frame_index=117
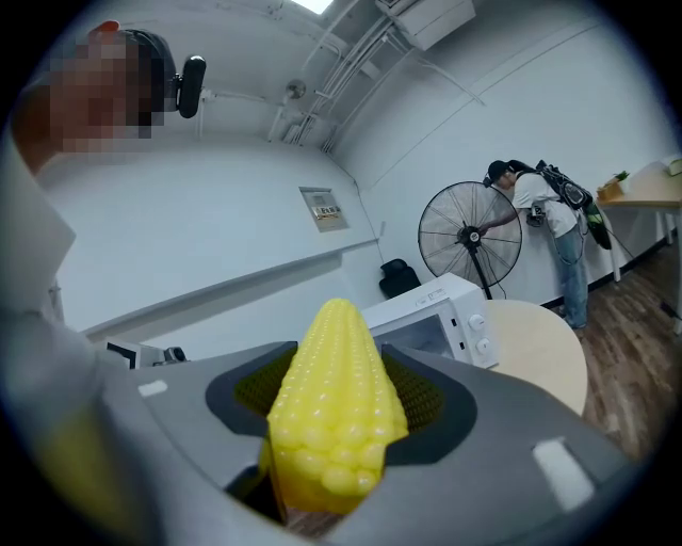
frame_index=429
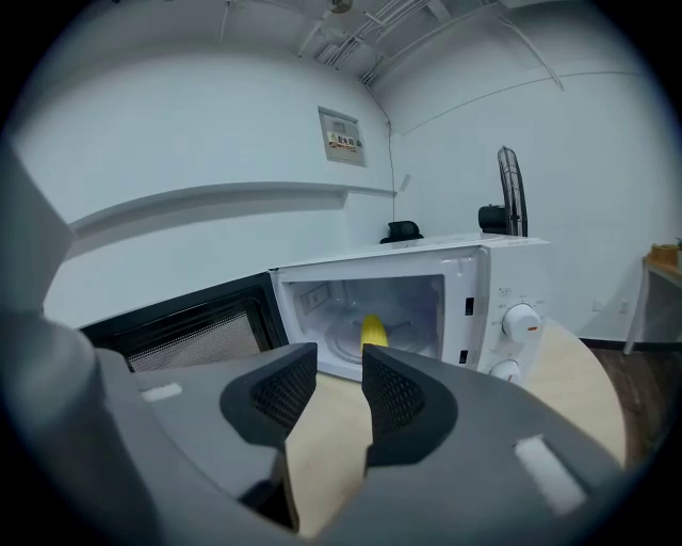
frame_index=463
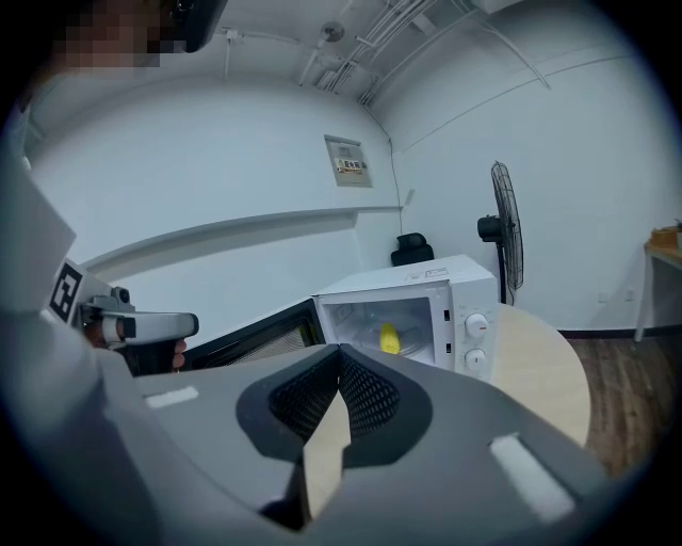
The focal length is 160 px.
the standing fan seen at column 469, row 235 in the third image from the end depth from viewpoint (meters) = 0.9
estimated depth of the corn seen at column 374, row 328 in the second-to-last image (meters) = 0.3
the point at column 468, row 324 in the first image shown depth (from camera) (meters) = 0.3
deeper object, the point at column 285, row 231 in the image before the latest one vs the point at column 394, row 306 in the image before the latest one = point at column 285, row 231 in the image before the latest one
